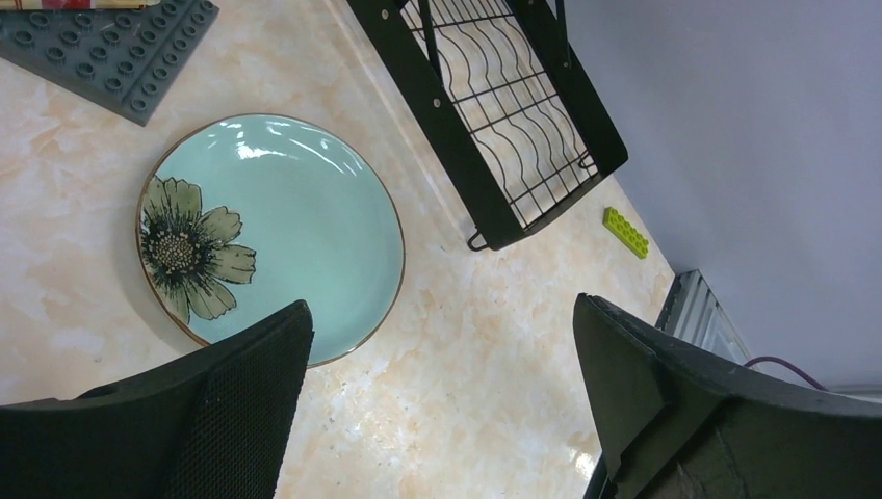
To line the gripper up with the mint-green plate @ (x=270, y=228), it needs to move 5.4 in to the left.
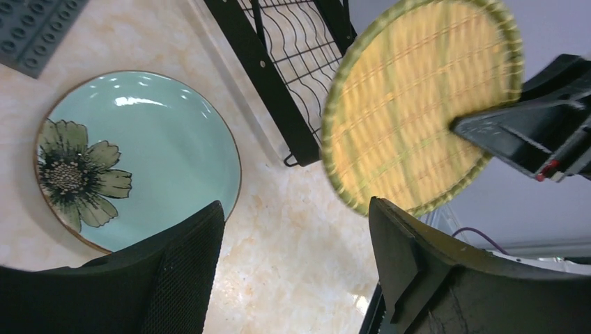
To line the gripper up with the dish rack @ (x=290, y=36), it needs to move 0.7 in to the left.
